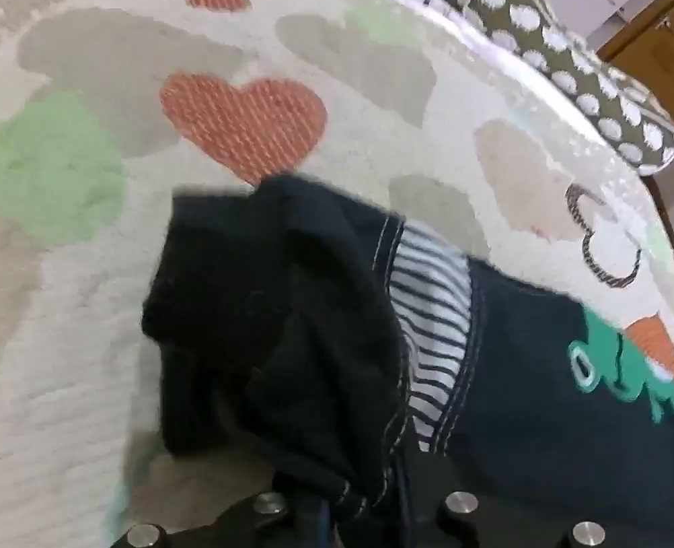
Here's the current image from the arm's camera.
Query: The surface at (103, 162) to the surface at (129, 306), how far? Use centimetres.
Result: 6.9 cm.
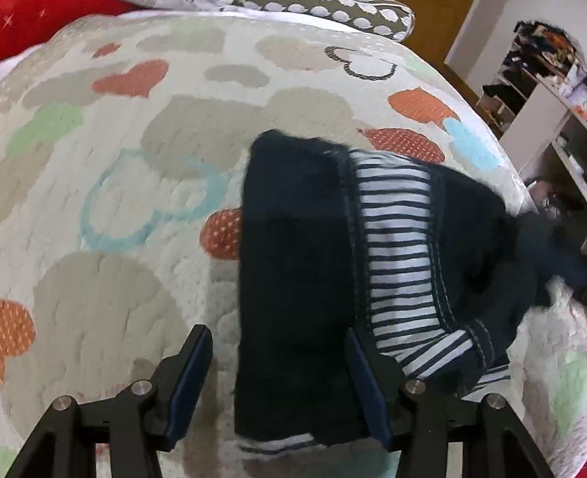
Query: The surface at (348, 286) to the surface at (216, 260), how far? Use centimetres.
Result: 7.1 cm.
